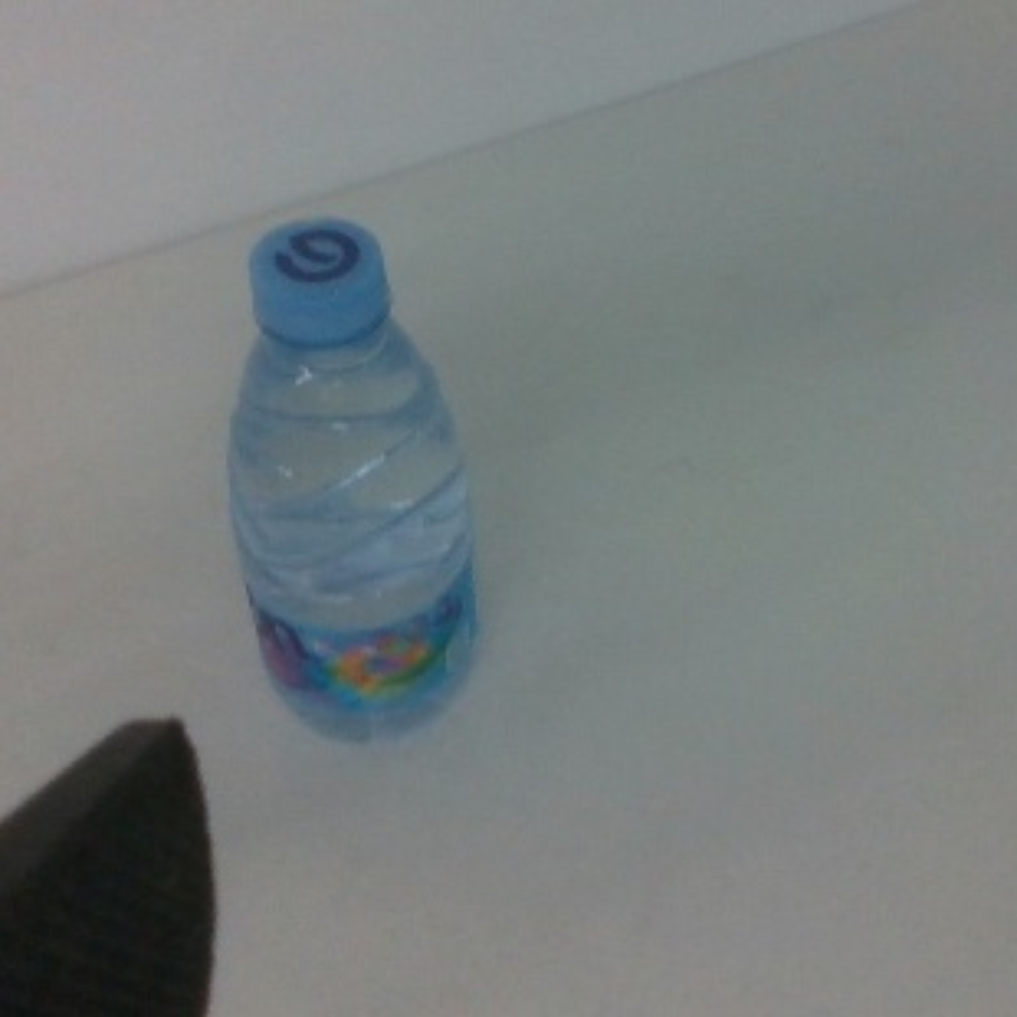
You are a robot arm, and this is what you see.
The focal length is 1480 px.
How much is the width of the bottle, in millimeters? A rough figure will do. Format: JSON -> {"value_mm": 60}
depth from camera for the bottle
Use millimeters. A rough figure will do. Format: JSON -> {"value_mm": 373}
